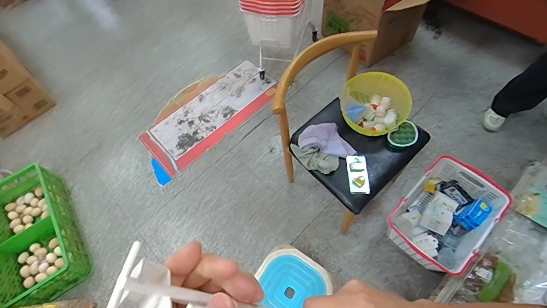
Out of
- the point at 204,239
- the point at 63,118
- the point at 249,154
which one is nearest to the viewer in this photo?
the point at 204,239

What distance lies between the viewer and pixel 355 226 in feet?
4.532

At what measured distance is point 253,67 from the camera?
1932mm

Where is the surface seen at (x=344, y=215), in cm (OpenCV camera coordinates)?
(34.5, 30.0, 142.0)

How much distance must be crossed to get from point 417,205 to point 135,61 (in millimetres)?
2013

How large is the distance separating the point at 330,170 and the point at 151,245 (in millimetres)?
960

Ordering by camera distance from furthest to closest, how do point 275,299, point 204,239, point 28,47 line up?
1. point 28,47
2. point 204,239
3. point 275,299

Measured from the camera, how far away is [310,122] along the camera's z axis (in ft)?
3.987

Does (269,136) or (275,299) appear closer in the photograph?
(275,299)

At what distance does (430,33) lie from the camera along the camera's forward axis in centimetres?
183.6

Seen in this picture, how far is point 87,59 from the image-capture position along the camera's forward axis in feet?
6.737

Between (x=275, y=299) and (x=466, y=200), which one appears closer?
(x=275, y=299)

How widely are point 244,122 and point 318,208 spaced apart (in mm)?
664

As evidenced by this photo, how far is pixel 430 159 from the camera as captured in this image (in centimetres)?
147.4

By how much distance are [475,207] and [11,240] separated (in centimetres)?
207.5

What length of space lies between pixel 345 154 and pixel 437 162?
45.4 cm

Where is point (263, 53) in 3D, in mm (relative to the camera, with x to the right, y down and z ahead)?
(-60, -625, 1823)

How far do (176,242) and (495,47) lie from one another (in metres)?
1.996

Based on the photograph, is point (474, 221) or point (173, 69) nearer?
point (474, 221)

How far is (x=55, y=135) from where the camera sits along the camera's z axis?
174.0 centimetres

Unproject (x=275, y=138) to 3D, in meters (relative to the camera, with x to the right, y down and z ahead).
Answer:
(0.014, -0.092, 1.702)

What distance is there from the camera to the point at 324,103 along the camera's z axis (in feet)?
5.976

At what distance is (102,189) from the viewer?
1.597 meters
